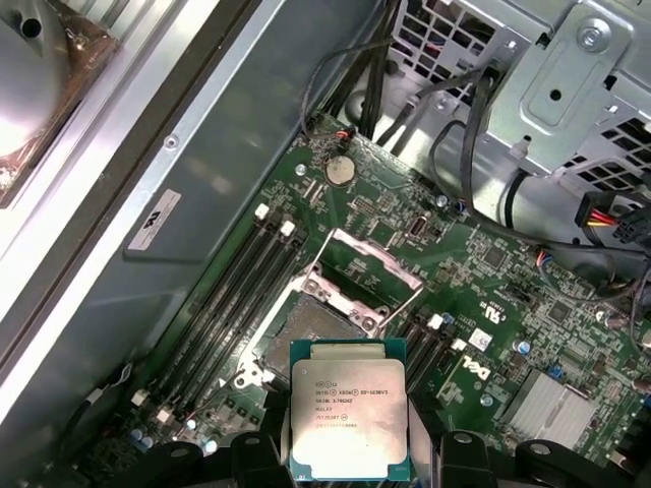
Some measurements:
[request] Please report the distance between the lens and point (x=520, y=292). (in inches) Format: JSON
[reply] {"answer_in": 10.7}
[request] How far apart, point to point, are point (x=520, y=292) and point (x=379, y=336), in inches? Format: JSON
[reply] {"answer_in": 3.9}
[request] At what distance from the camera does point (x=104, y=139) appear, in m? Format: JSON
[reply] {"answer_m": 0.311}
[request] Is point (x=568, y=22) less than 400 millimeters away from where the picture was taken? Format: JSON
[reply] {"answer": true}
